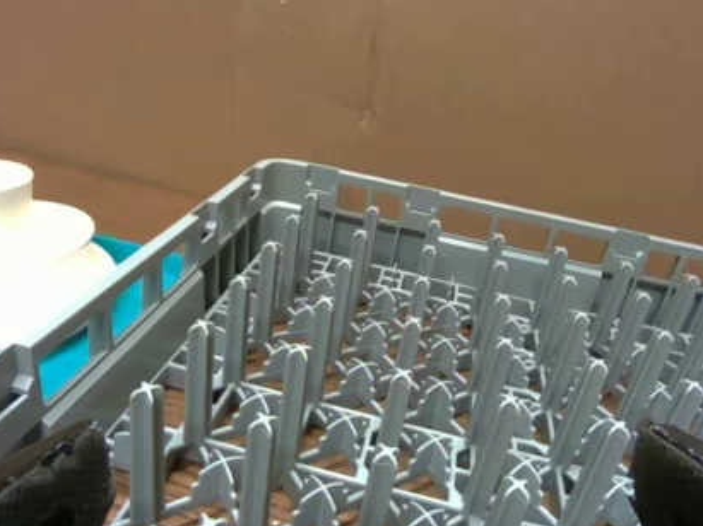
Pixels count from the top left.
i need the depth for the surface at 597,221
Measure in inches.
21.6 in
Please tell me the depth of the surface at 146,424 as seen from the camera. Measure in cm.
23.6 cm
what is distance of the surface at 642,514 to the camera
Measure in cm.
9.2 cm
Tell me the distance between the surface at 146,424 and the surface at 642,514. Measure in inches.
7.8 in
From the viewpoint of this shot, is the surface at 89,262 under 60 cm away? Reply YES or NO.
YES
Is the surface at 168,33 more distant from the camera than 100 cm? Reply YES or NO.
NO
